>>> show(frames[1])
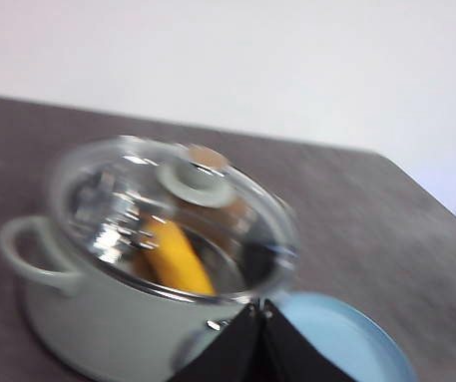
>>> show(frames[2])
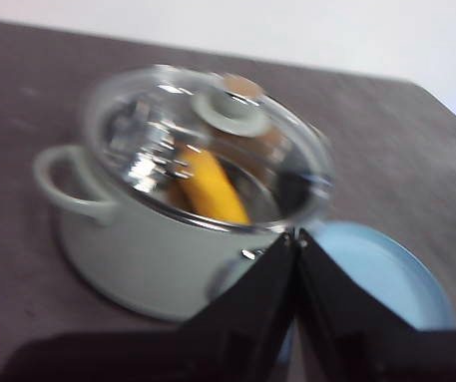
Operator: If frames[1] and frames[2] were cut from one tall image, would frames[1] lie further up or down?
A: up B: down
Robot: A
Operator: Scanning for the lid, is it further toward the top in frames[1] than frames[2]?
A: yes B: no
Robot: B
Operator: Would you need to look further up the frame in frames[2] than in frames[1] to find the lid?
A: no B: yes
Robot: B
